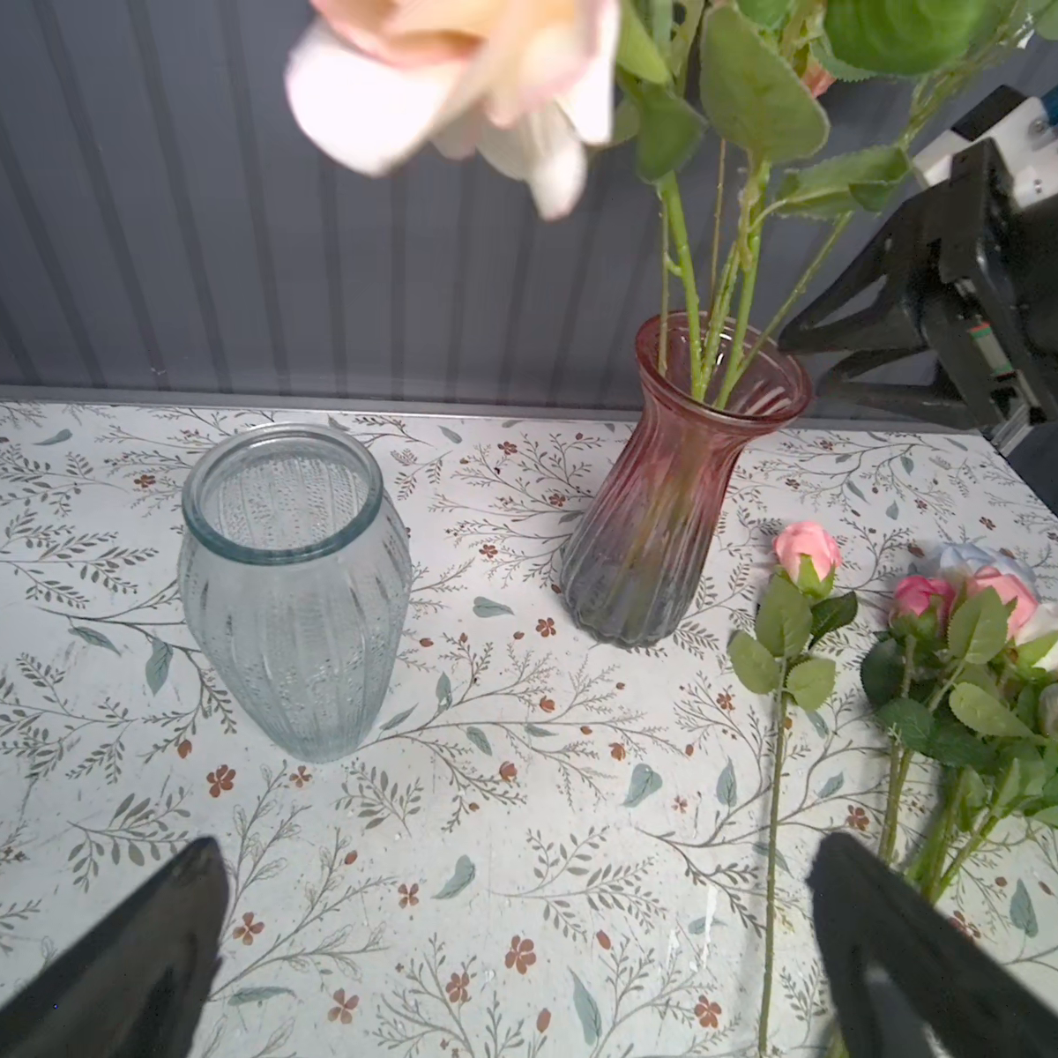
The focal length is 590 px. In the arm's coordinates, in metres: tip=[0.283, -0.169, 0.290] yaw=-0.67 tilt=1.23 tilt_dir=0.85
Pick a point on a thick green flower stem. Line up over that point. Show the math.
Thick green flower stem: at (673, 204)
Spot straight below the gripper: (429, 1054)
Gap right in the image ≈ 0.076 m
Gap up in the image ≈ 0.267 m
Image right, in the arm's axes = (cos(yaw), sin(yaw)) = (cos(-0.67), sin(-0.67)) = (0.784, -0.621)
Image up, in the arm's axes = (-sin(yaw), cos(yaw)) = (0.621, 0.784)
Move = gap right * image right + gap up * image up = 0.076 * (0.784, -0.621) + 0.267 * (0.621, 0.784) = (0.225, 0.162) m
Target = tip + move = (0.283, -0.169) + (0.225, 0.162) = (0.508, -0.007) m
Length of the move = sqrt(0.225^2 + 0.162^2) = 0.277 m
Already lined up (within 0.02 m)? 0.277 >= 0.02, so no
